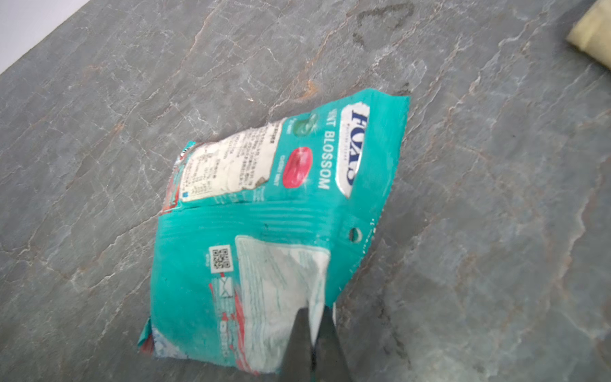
<question>Work out how far the spot at <428, 115> is from the camera's viewpoint. Answer in a sentence.</question>
<answer>Its depth is about 14.8 cm.</answer>
<question>Where along the depth axis is the teal glossy plastic packet at <261, 215>, counting from the camera? Answer in a sentence.</question>
<answer>The teal glossy plastic packet at <261, 215> sits about 10.0 cm away.</answer>
<question>Identify whichever of the spot at <52, 338> and the spot at <443, 204> lies farther from the camera. Tell me briefly.</question>
<answer>Probably the spot at <52, 338>.</answer>
<question>Work out how far the spot at <254, 59> is from the camera's viewpoint. Tell me briefly.</question>
<answer>Roughly 19.8 cm from the viewpoint.</answer>
<question>Please tell me the depth of the spot at <140, 108> as seen from the camera. Answer in a sentence.</question>
<answer>Its depth is about 21.8 cm.</answer>
<question>Which would the camera see as farther away: the spot at <141, 122> or the spot at <582, 373>? Answer in a sentence.</question>
<answer>My answer is the spot at <141, 122>.</answer>
<question>What is the distance between the teal glossy plastic packet at <261, 215> and the spot at <443, 204>, measured point to point? Tell me briefly.</question>
<answer>Roughly 10.4 cm.</answer>
<question>Based on this photo, what's the distance between the spot at <582, 373> and the spot at <52, 338>? Tell me briefly.</question>
<answer>Estimated: 32.2 cm.</answer>
